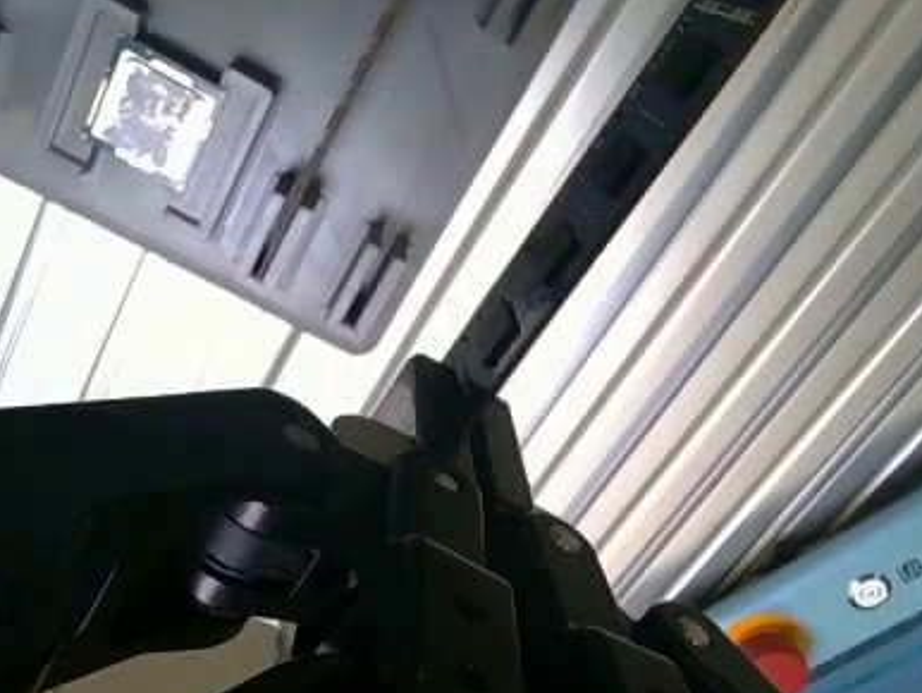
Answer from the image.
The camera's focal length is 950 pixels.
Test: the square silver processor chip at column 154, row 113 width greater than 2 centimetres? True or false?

true

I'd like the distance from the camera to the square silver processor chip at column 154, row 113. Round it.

Roughly 0.31 metres from the viewpoint.

